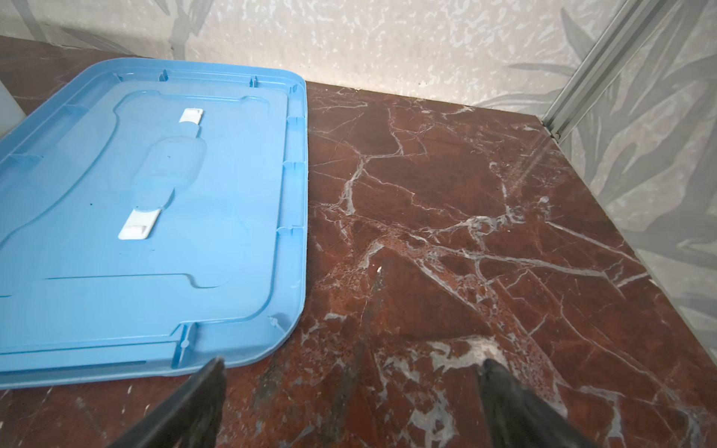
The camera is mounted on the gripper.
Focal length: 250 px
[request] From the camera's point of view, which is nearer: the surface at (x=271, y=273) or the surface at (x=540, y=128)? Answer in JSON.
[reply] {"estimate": "surface at (x=271, y=273)"}
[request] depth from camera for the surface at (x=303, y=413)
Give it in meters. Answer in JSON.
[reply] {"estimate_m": 0.139}
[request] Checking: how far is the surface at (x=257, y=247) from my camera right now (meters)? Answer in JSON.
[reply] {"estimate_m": 0.189}
